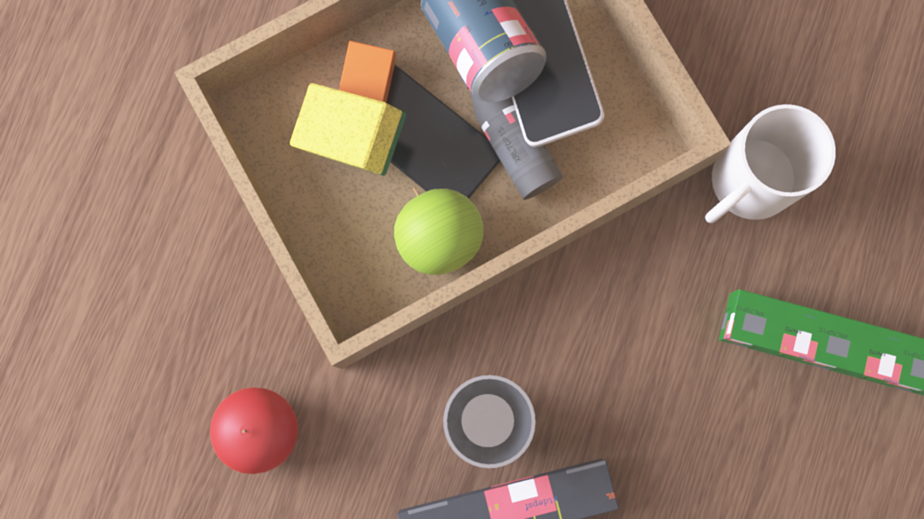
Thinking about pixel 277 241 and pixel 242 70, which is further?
pixel 242 70

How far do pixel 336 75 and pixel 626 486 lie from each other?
18.67 inches

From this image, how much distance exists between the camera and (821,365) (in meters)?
0.968

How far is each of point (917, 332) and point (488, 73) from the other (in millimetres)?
467

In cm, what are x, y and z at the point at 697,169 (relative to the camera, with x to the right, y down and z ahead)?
(22.0, -8.4, 99.1)

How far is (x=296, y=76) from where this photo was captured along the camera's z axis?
1.025 metres

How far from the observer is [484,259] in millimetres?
998

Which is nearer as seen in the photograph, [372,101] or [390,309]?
[372,101]

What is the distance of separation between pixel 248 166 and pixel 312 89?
10.8 cm

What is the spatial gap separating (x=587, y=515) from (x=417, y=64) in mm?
450

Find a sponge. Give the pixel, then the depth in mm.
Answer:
[348, 128], 931 mm

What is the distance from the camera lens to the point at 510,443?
94.3 cm

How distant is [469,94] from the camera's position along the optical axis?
1021 millimetres

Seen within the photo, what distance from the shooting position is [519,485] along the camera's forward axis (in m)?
0.933

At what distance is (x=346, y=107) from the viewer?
0.935m

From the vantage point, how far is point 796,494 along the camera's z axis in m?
0.968

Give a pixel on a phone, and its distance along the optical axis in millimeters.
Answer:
[559, 79], 965 millimeters

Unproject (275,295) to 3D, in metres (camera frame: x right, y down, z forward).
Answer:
(-0.175, 0.034, 0.998)
